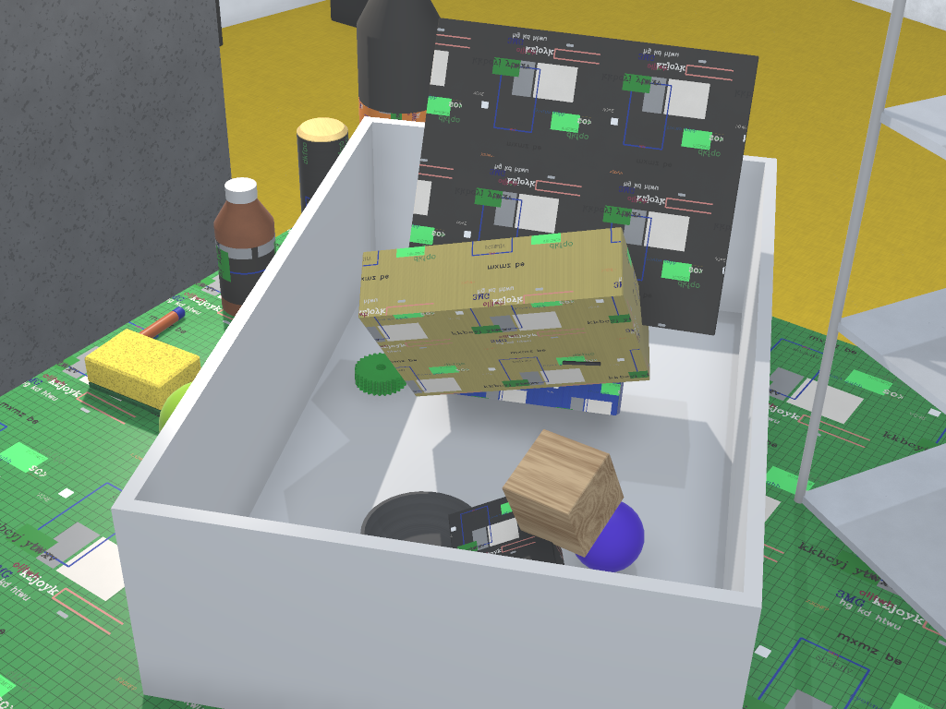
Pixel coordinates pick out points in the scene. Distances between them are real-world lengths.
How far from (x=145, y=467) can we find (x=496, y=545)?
10.15 inches

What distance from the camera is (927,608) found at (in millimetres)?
1007

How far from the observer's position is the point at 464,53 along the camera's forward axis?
1090mm

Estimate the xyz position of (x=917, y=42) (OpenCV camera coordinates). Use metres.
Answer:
(1.388, -0.976, 4.205)

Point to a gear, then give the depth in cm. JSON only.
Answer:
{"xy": [378, 376], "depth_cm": 122.4}

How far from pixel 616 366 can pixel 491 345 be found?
10.7 centimetres

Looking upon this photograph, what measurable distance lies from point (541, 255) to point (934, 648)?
1.336 feet

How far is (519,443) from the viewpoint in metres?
1.170

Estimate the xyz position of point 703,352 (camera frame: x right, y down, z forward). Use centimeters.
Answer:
(22.1, -0.2, 129.3)

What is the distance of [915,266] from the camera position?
3.059 meters

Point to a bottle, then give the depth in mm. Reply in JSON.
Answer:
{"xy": [242, 242], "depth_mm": 1284}

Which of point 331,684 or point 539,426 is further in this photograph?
point 539,426

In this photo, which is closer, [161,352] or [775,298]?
[161,352]

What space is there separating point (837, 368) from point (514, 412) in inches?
12.57

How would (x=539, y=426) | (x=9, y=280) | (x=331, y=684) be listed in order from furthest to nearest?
(x=9, y=280) → (x=539, y=426) → (x=331, y=684)

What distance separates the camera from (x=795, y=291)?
2959mm

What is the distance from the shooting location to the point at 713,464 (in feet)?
3.776

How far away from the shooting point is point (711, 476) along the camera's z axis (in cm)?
113.8

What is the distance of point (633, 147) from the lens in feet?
3.536
